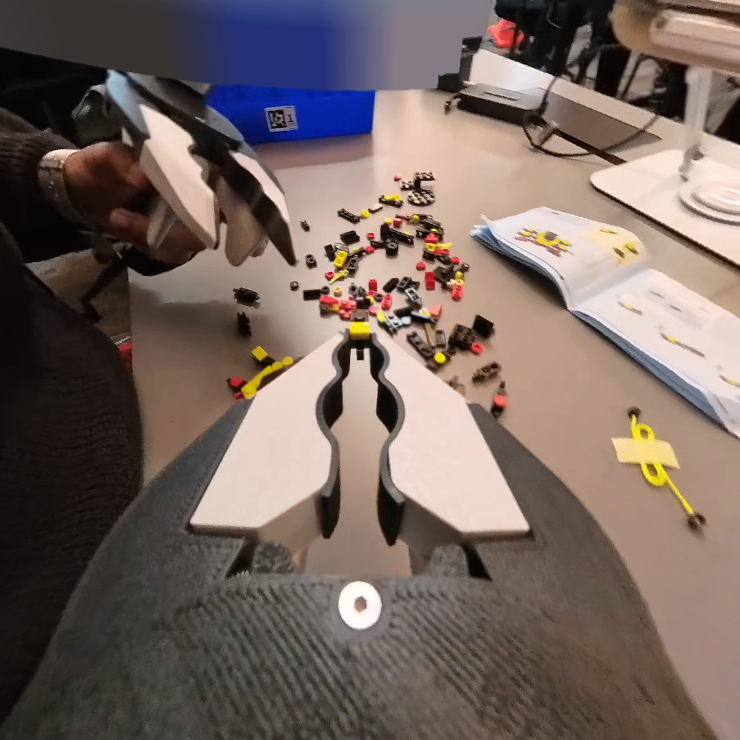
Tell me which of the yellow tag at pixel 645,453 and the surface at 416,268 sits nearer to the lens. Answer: yellow tag at pixel 645,453
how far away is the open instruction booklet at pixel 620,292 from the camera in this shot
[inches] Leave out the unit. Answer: 11.7
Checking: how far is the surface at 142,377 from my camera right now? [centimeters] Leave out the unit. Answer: 26.3
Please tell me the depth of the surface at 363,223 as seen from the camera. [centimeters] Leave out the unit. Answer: 38.0
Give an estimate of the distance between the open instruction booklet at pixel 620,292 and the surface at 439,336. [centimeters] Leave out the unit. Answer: 16.3
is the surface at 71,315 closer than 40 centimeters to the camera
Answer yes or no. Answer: Yes.
